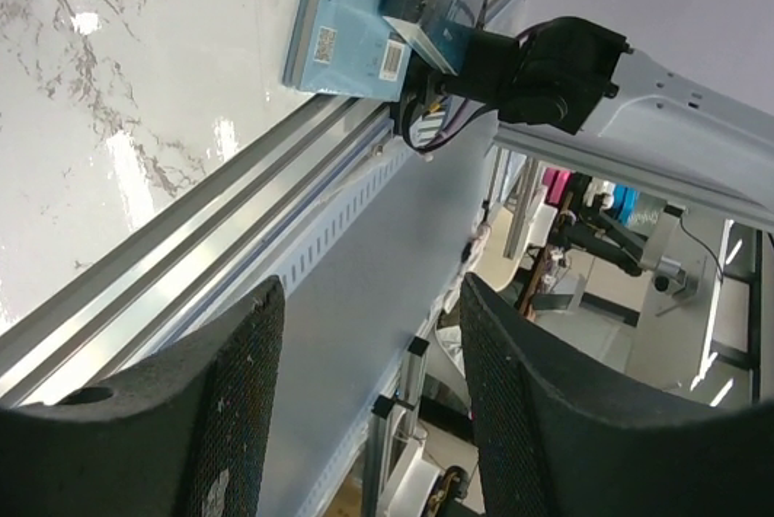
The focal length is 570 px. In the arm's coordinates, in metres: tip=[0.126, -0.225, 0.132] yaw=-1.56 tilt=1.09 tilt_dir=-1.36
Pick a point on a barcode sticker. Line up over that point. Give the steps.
Barcode sticker: pixel (326, 35)
Spot straight below the gripper: (39, 148)
Offset right in the image ~ 0.169 m
Offset up in the image ~ -0.024 m (as if seen from straight overhead; perspective puts the point's pixel above the landing spot)
Image right, in the arm's axes = (cos(yaw), sin(yaw)) = (cos(-1.56), sin(-1.56)) = (0.011, -1.000)
Image up, in the arm's axes = (-sin(yaw), cos(yaw)) = (1.000, 0.011)
Move = offset right * image right + offset up * image up = 0.169 * (0.011, -1.000) + (-0.024) * (1.000, 0.011) = (-0.022, -0.169) m
Goal = tip + move = (0.126, -0.225) + (-0.022, -0.169) = (0.104, -0.394) m
Distance to move = sqrt((-0.022)**2 + (-0.169)**2) = 0.170 m
Already lined up (within 0.02 m)? 0.170 >= 0.02, so no
